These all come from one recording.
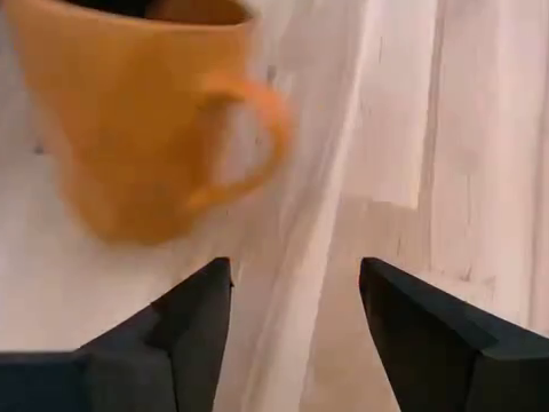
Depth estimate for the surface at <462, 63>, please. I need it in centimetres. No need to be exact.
Close to 27 cm.
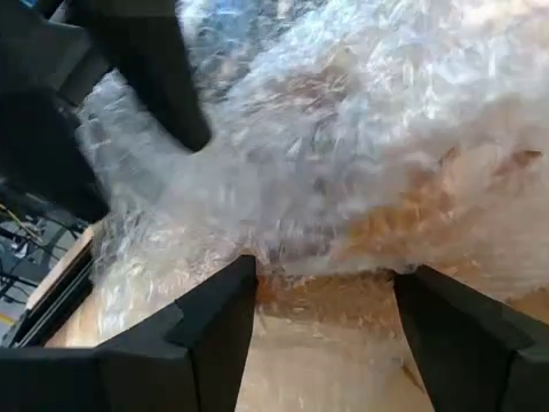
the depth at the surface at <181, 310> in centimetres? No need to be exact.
It's roughly 7 cm from the lens.
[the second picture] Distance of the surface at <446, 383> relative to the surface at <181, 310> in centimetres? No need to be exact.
Roughly 6 cm in a straight line.
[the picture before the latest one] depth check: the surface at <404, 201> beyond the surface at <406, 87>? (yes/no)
no
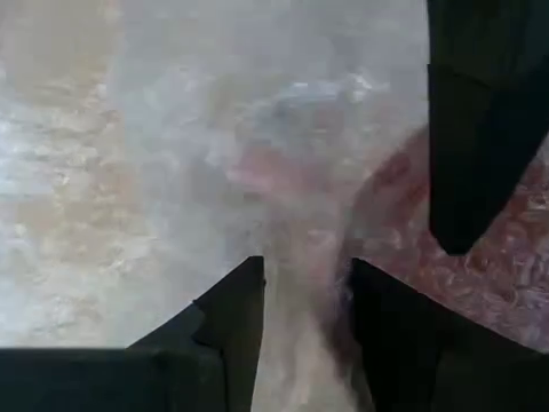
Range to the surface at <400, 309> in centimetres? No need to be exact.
About 7 cm from the camera.
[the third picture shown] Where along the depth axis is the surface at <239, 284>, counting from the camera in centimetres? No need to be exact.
Roughly 8 cm.
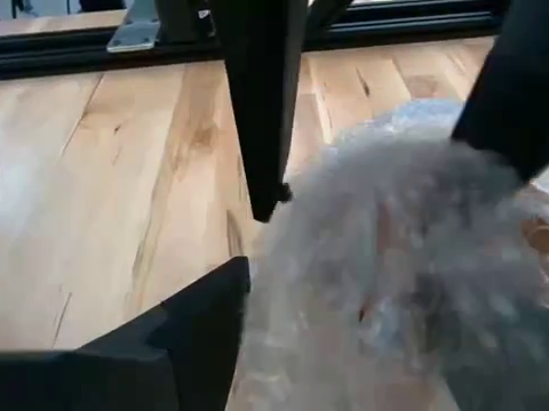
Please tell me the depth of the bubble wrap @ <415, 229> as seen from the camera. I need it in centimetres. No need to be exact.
Estimated at 8 cm.
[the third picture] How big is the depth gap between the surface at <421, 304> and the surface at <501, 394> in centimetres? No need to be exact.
Roughly 3 cm farther from the camera.
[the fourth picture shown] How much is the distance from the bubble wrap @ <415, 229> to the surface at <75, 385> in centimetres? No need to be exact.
7 cm
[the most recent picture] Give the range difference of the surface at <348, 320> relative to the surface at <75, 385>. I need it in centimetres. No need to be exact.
4 cm behind.
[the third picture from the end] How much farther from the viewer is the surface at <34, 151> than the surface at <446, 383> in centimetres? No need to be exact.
The surface at <34, 151> is farther by 5 cm.
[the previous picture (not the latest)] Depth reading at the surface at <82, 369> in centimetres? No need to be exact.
3 cm or so.
